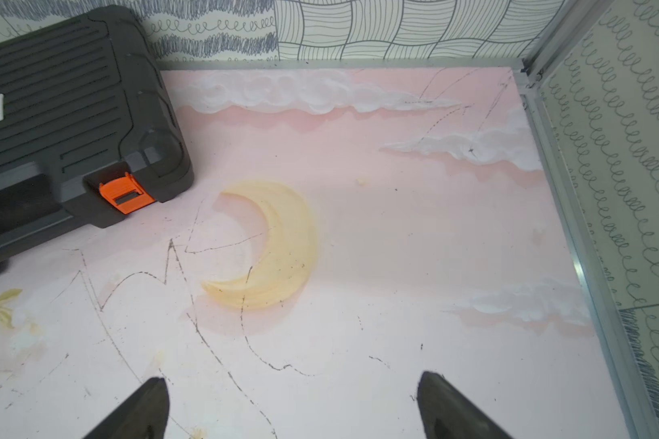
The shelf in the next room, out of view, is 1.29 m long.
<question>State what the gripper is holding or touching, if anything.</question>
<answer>Nothing</answer>
<question>Tell me how much farther the gripper must advance to line up with the yellow crescent moon seen at <276, 243>.</question>
<answer>Approx. 216 mm.</answer>
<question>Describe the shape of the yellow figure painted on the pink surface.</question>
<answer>A crescent</answer>
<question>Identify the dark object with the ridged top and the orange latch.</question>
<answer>It is a hard plastic carrying case, like a tool case.</answer>
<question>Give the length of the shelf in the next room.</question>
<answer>1.29 m</answer>
